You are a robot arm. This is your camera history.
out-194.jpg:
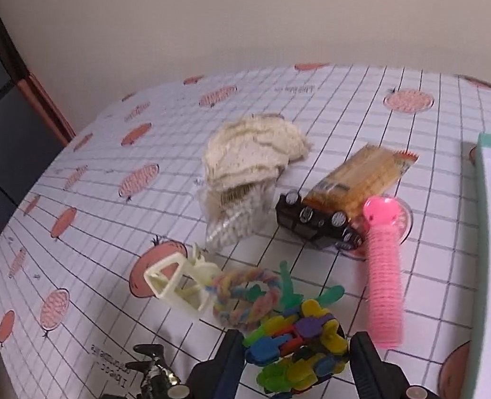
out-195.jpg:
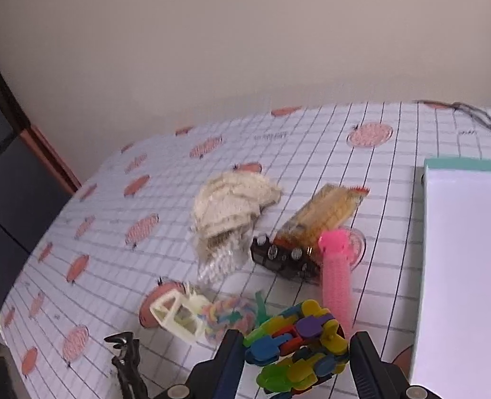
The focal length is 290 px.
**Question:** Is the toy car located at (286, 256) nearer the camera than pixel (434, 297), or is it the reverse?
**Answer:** pixel (434, 297)

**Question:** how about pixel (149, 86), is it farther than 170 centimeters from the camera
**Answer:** no

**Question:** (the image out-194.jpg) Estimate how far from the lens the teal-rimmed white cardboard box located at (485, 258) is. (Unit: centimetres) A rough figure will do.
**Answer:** 14 centimeters

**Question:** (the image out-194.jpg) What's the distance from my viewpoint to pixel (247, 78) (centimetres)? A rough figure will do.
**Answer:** 53 centimeters

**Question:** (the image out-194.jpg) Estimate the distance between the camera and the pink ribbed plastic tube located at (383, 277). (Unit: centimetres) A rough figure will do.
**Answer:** 16 centimeters

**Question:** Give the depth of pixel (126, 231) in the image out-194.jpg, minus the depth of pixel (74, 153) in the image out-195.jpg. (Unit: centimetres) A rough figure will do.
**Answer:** -106 centimeters

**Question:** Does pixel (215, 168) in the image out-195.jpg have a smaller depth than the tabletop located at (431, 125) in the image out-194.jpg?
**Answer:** no

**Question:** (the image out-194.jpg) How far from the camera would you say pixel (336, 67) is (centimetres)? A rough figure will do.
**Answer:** 44 centimeters

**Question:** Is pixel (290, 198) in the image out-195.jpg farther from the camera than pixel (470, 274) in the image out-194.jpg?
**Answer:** yes

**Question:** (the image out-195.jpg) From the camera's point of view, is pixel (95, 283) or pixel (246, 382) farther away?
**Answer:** pixel (95, 283)

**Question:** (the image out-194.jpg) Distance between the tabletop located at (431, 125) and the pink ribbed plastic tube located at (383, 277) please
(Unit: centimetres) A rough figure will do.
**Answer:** 22 centimeters

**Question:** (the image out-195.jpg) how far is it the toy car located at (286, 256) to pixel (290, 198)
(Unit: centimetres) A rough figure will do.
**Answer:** 12 centimeters

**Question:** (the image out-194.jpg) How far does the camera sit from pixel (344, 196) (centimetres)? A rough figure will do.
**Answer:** 21 centimeters

